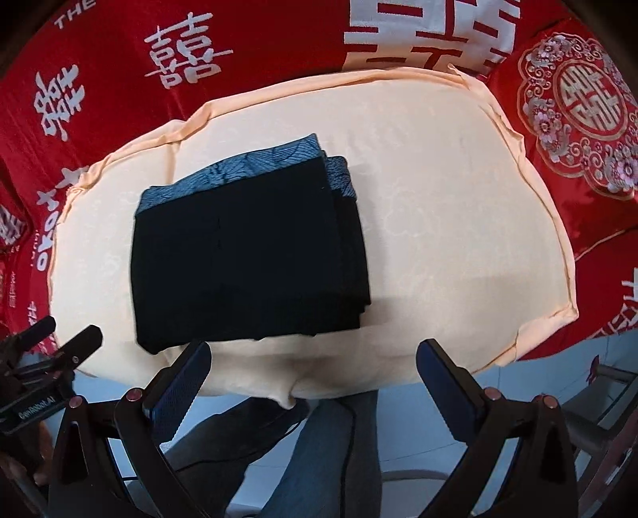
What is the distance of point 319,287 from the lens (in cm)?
21.1

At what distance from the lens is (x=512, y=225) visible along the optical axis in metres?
0.254

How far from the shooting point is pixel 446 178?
27.8 centimetres

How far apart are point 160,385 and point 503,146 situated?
492mm

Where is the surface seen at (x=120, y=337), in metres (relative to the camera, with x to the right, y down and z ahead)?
(-0.340, 0.118, 0.322)

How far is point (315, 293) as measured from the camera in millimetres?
211

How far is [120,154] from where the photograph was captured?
0.380m

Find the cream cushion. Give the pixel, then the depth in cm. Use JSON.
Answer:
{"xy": [459, 239], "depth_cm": 26.4}

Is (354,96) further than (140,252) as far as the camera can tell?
Yes

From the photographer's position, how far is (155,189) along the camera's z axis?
259 millimetres

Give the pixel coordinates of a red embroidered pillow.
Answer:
(578,104)

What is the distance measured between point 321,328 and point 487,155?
35.2 centimetres

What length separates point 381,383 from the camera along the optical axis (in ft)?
0.953

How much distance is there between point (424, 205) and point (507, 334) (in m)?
0.218

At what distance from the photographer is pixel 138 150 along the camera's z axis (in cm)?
38.1

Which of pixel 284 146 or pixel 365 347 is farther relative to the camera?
pixel 365 347

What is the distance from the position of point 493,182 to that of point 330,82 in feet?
1.012

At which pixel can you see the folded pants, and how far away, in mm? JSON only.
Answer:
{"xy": [247, 255], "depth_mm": 225}

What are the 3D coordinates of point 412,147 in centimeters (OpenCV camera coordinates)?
(13.9, -17.2, 29.3)

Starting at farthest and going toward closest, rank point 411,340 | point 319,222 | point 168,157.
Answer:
1. point 168,157
2. point 411,340
3. point 319,222
